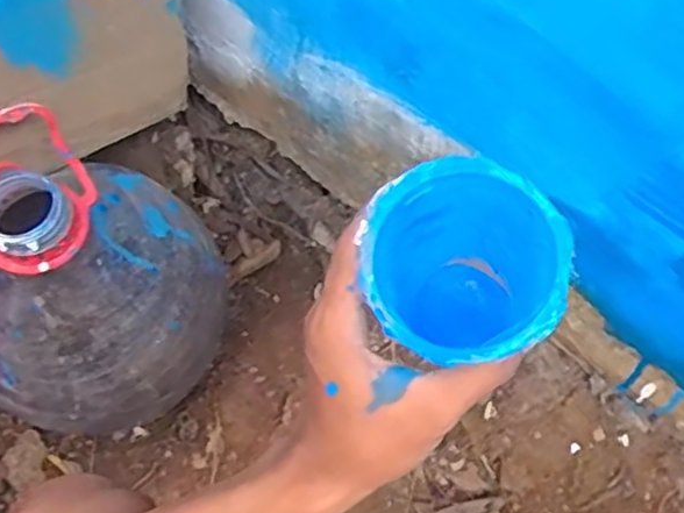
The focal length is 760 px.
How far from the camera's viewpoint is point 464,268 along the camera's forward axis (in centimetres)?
48.5

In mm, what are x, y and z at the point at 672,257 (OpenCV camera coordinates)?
(238, 1, 544)

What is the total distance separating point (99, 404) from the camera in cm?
66.8

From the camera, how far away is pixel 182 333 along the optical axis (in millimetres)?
673

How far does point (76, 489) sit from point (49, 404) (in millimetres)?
219

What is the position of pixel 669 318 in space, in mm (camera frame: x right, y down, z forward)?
(257, 48, 596)

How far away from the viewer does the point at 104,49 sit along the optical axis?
2.109 ft

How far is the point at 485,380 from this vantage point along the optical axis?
34.8 cm

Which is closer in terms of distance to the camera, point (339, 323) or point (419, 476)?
point (339, 323)

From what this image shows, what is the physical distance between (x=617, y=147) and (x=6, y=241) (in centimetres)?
43.0

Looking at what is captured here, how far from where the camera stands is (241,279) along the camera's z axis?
2.809ft

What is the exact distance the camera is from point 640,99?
1.534ft

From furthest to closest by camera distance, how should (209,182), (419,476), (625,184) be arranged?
(209,182), (419,476), (625,184)

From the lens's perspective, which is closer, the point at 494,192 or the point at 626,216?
the point at 494,192

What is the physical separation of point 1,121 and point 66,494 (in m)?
0.29

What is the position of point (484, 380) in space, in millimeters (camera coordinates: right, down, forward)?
(65, 56, 349)

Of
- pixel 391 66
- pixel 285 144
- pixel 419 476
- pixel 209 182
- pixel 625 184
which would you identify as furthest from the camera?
pixel 209 182

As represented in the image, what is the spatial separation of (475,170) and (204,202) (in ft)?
2.09

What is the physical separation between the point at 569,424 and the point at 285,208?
39.6 cm

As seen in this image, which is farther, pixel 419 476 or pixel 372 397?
pixel 419 476

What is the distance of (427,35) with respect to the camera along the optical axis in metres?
0.55

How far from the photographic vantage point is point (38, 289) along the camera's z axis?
59.4 cm

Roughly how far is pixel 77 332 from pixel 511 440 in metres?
0.39
